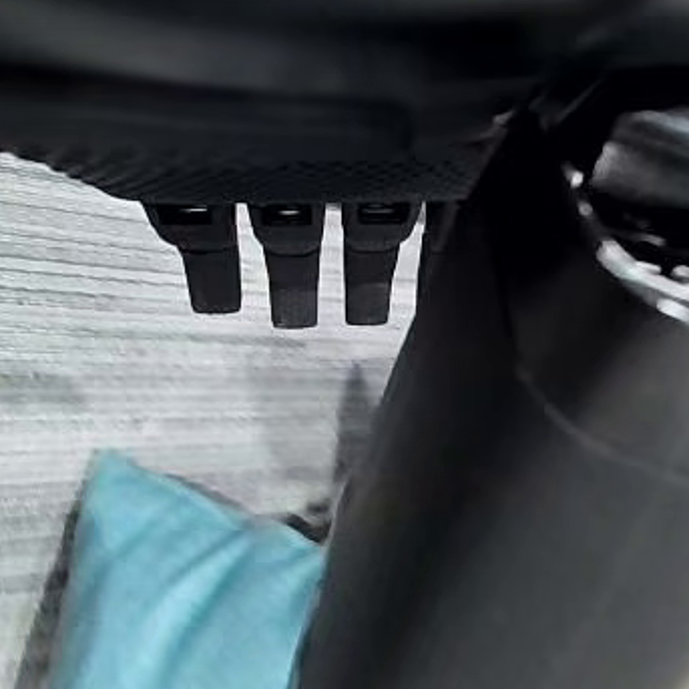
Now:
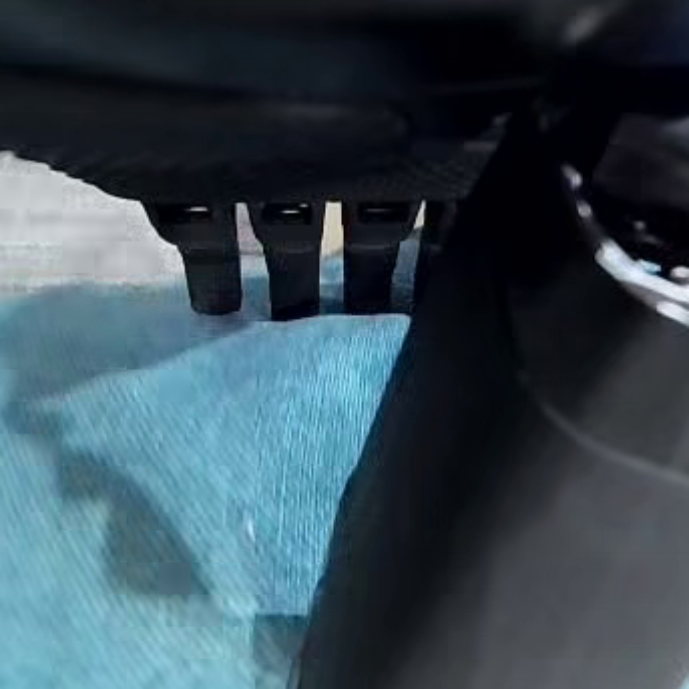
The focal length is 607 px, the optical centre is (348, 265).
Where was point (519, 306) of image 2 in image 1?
on the gripper
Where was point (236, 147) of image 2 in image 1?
on the gripper
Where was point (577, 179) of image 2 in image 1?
on the gripper
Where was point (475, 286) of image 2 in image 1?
on the gripper
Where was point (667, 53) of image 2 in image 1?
on the gripper
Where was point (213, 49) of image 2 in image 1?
on the gripper
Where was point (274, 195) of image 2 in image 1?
on the gripper
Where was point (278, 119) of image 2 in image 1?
on the gripper
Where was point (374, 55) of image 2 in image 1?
on the gripper
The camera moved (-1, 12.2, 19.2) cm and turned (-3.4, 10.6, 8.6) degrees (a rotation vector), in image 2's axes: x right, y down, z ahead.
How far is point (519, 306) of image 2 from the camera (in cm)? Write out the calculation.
Same point in image 1: it moves with the camera, so can't triangulate
Depth ~ 6.2 cm
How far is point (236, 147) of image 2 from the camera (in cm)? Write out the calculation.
Same point in image 1: it moves with the camera, so can't triangulate
Depth ~ 7.4 cm
